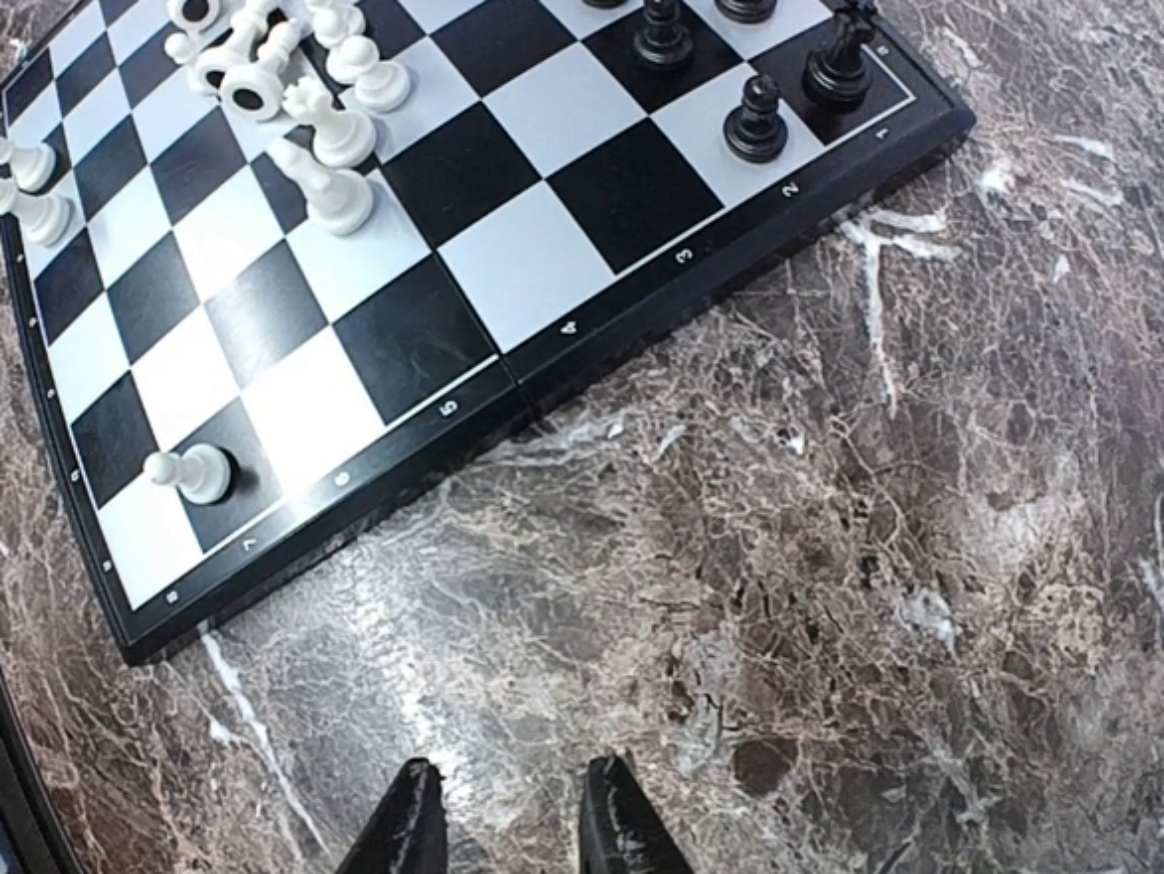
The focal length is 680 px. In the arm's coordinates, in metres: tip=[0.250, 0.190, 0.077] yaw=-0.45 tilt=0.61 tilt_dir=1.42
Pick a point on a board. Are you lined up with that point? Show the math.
Board: pixel (565, 211)
Where the gripper would land if lowered straight down: (571, 690)
Offset right in the picture: about 0.003 m
Offset up in the picture: about 0.115 m
Picture right, in the arm's axes = (cos(yaw), sin(yaw)) = (cos(-0.45), sin(-0.45)) = (0.900, -0.435)
Picture up, in the arm's axes = (-sin(yaw), cos(yaw)) = (0.435, 0.900)
Move = offset right * picture right + offset up * picture up = 0.003 * (0.900, -0.435) + 0.115 * (0.435, 0.900) = (0.053, 0.102) m
Target = tip + move = (0.250, 0.190) + (0.053, 0.102) = (0.303, 0.292) m
Length of the move = sqrt(0.053^2 + 0.102^2) = 0.115 m
Lined up (within 0.02 m)? 0.115 >= 0.02, so no
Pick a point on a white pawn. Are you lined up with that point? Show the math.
White pawn: pixel (199, 471)
Where the gripper would land if lowered straight down: (571, 690)
Offset right in the picture: about -0.092 m
Offset up in the picture: about 0.054 m
Picture right, in the arm's axes = (cos(yaw), sin(yaw)) = (cos(-0.45), sin(-0.45)) = (0.900, -0.435)
Picture up, in the arm's axes = (-sin(yaw), cos(yaw)) = (0.435, 0.900)
Move = offset right * picture right + offset up * picture up = -0.092 * (0.900, -0.435) + 0.054 * (0.435, 0.900) = (-0.059, 0.089) m
Target = tip + move = (0.250, 0.190) + (-0.059, 0.089) = (0.191, 0.279) m
Length of the move = sqrt((-0.059)^2 + 0.089^2) = 0.107 m
Lined up (within 0.02 m)? 0.107 >= 0.02, so no
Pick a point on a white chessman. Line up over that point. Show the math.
White chessman: pixel (32, 163)
Where the gripper would land if lowered straight down: (571, 690)
Offset right in the picture: about -0.193 m
Offset up in the picture: about 0.171 m
Picture right, in the arm's axes = (cos(yaw), sin(yaw)) = (cos(-0.45), sin(-0.45)) = (0.900, -0.435)
Picture up, in the arm's axes = (-sin(yaw), cos(yaw)) = (0.435, 0.900)
Move = offset right * picture right + offset up * picture up = -0.193 * (0.900, -0.435) + 0.171 * (0.435, 0.900) = (-0.099, 0.238) m
Target = tip + move = (0.250, 0.190) + (-0.099, 0.238) = (0.151, 0.428) m
Length of the move = sqrt((-0.099)^2 + 0.238^2) = 0.258 m
Lined up before moving (within 0.02 m)? 0.258 >= 0.02, so no
